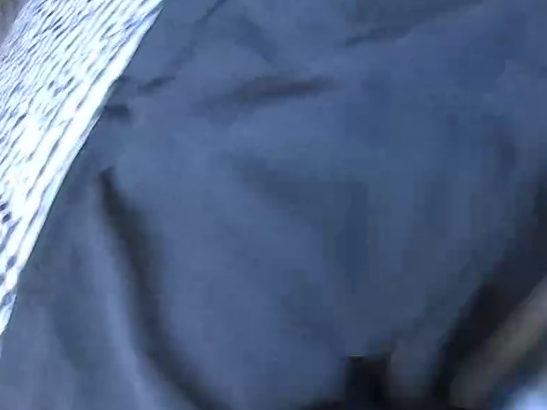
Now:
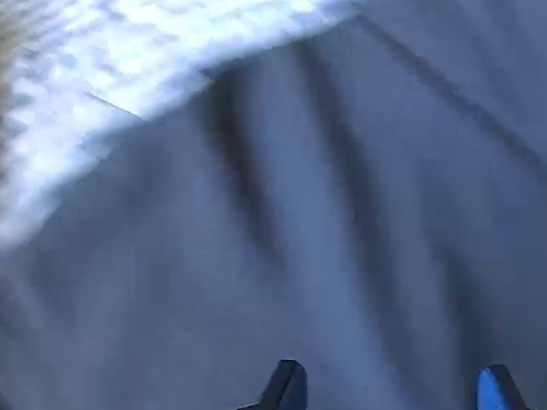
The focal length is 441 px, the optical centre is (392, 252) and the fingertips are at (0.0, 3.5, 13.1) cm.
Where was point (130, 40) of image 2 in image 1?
[20, 232]
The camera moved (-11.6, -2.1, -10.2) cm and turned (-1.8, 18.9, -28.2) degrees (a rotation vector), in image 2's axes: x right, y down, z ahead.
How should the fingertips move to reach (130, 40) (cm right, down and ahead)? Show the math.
Same point in image 1: (20, 232)
Lens distortion: too large to triangulate
Estimated depth: about 20.2 cm
Right of the camera: about -15.3 cm
Down from the camera: about -12.4 cm
Offset = (right, down, depth) - fingertips = (-15.3, -12.4, 20.2) - (0.0, 3.5, 13.1) = (-15.3, -15.9, 7.1) cm
Between the fingers? no
